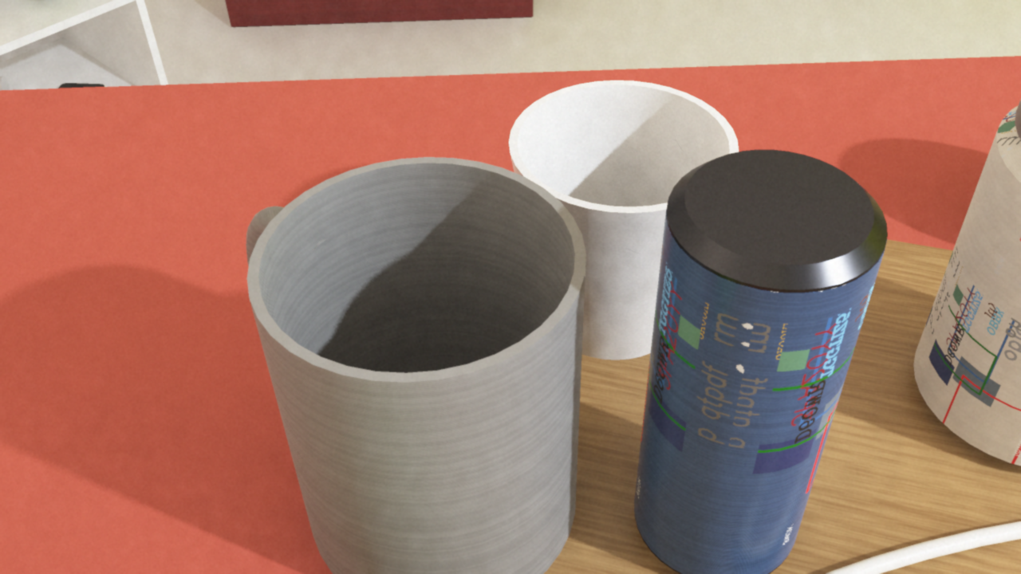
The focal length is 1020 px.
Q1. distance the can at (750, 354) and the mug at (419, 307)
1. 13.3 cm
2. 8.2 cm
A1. 1

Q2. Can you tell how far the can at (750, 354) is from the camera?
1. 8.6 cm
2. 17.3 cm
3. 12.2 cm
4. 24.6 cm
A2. 4

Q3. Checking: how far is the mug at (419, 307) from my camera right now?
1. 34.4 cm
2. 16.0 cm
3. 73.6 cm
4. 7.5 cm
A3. 1

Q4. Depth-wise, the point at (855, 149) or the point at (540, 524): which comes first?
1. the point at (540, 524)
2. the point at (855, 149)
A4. 1

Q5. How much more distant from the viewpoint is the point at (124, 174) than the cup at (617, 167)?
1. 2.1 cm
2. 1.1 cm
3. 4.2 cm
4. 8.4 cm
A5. 4

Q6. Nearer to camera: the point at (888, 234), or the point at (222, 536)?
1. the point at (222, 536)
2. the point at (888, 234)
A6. 1

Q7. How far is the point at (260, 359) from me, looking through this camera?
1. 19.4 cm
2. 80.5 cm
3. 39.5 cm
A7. 3

